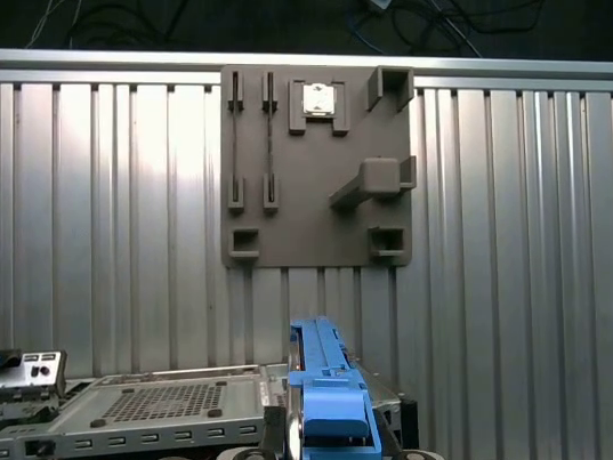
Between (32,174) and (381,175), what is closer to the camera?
(381,175)

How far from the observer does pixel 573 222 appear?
53.1 centimetres

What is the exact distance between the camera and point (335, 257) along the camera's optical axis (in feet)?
1.605

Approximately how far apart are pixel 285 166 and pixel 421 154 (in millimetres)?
156

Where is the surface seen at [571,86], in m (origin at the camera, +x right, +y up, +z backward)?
(0.311, 0.168, -0.545)

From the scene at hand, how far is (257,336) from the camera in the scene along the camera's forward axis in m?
0.477

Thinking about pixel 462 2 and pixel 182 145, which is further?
pixel 462 2

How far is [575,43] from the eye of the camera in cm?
147.1

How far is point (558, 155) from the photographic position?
536 millimetres

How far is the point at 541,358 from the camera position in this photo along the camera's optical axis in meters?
0.512

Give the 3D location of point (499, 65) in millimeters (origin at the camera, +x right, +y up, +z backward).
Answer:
(223, 190, -537)

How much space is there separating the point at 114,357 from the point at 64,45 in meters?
1.171

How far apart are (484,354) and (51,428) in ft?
1.407

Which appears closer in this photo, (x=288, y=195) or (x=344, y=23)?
(x=288, y=195)

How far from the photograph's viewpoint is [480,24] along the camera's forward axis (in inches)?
56.57

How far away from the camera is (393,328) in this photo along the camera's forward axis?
49.6 cm

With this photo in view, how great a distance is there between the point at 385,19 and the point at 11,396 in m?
1.396

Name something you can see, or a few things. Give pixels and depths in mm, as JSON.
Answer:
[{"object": "grey plate", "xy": [319, 167], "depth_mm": 491}]
